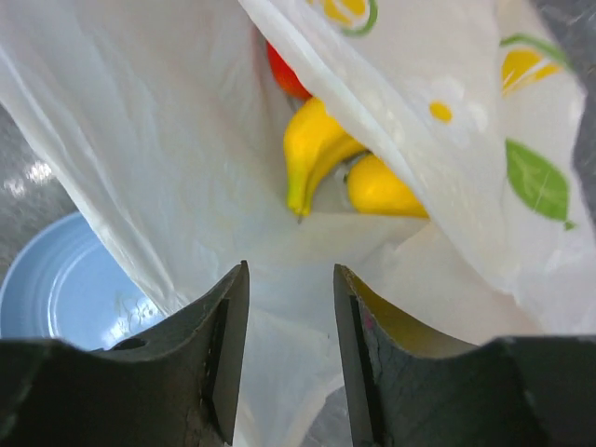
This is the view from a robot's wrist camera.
Input: I'd like to know which is nearer the camera: the surface at 569,56 or the surface at 300,50.
Output: surface at 300,50
Input: The surface at 27,190 — depth (cm)?
Output: 28.4
Input: Along the camera's optical axis, how much farther is the surface at 42,278 than the surface at 454,342 (cm)?
Output: 22.1
Input: From this vantage point, how far off is the surface at 205,303 (cm)?
Output: 10.3
Input: distance from camera to the surface at 459,355 (cm)?
Output: 4.1
Input: Estimate the true distance between the surface at 569,56 and the surface at 27,190. [cm]
Output: 47.4
Input: how far between the surface at 205,303 and the surface at 42,278
[cm]
Output: 26.6
